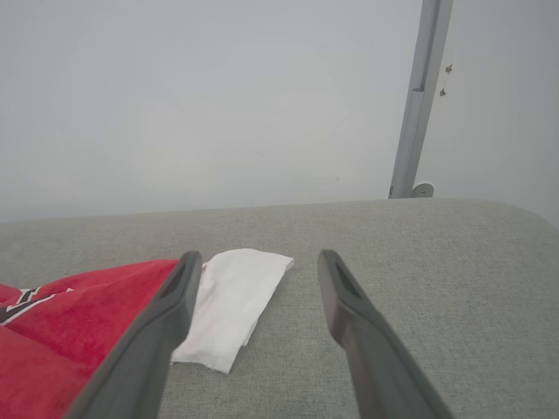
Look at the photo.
Query: please estimate depth for the metal post at (420, 99)
Result: 0.530m
Query: Range to the spot at (487, 66)?
Result: 0.503m
Query: Distance of the pale wall at (114, 116) from the lens?
Result: 0.482m
